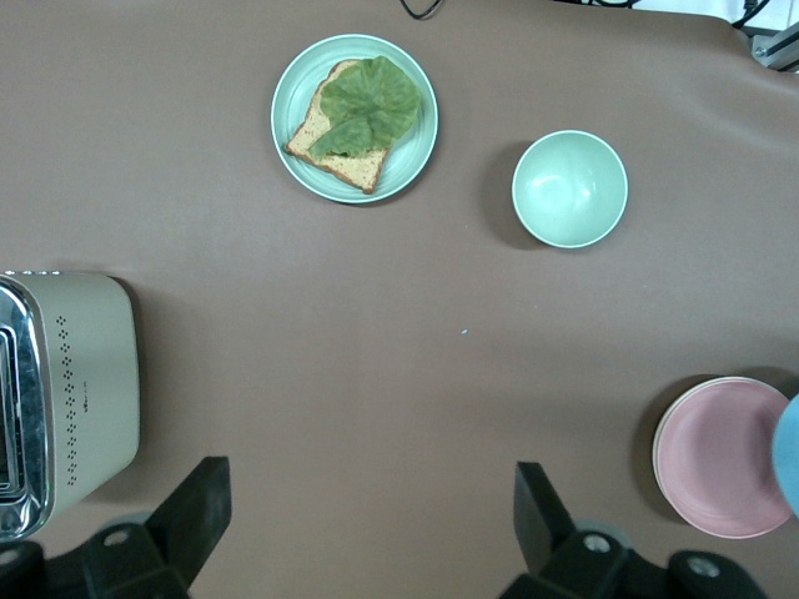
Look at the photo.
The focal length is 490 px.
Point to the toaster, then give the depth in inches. [64, 388], 18 in
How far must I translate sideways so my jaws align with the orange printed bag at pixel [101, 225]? This image doesn't seem to have an orange printed bag in it.
